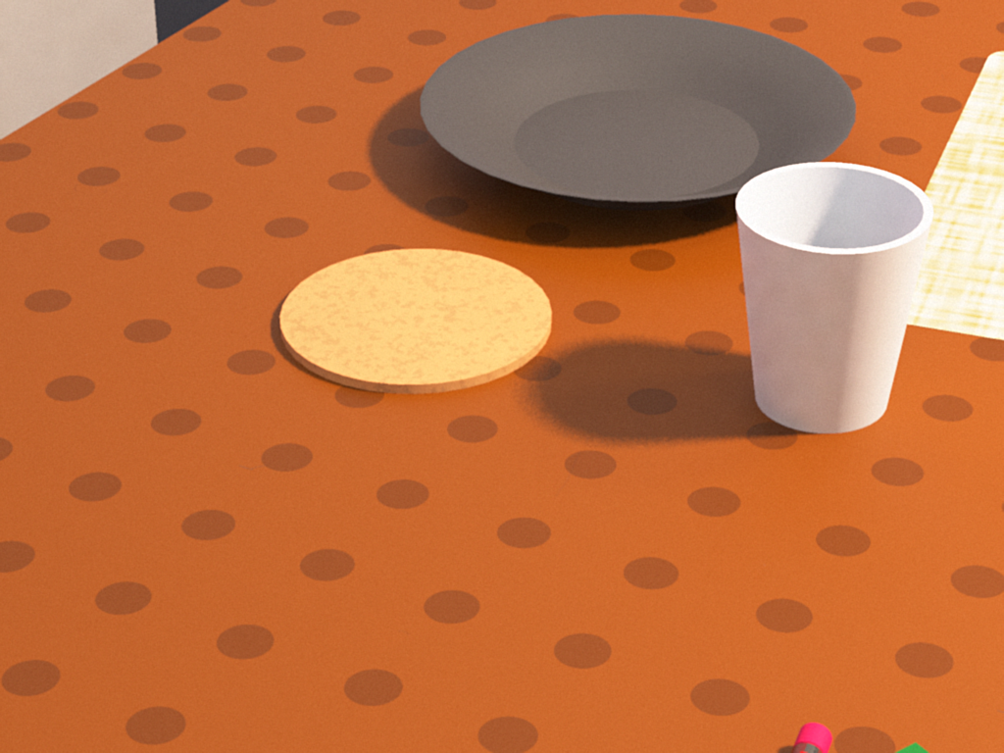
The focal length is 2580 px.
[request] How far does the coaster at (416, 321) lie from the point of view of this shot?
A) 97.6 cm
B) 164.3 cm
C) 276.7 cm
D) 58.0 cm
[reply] A) 97.6 cm
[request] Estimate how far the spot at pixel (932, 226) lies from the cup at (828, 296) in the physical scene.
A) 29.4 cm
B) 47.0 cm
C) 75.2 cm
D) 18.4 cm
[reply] D) 18.4 cm
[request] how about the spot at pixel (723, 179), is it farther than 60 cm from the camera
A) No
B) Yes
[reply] B) Yes
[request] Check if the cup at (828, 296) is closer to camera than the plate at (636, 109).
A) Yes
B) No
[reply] A) Yes
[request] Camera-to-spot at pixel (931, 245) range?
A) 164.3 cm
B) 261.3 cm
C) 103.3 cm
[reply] C) 103.3 cm
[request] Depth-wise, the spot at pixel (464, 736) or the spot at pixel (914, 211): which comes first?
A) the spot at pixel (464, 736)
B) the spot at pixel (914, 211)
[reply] A) the spot at pixel (464, 736)
